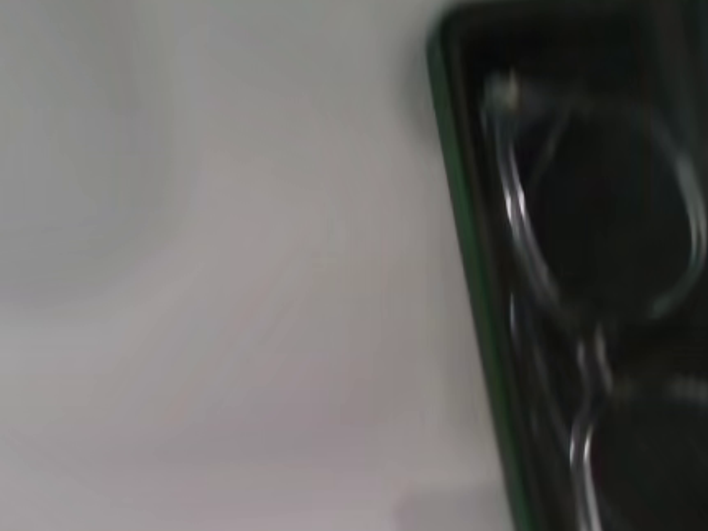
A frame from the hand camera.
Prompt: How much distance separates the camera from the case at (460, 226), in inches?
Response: 10.3

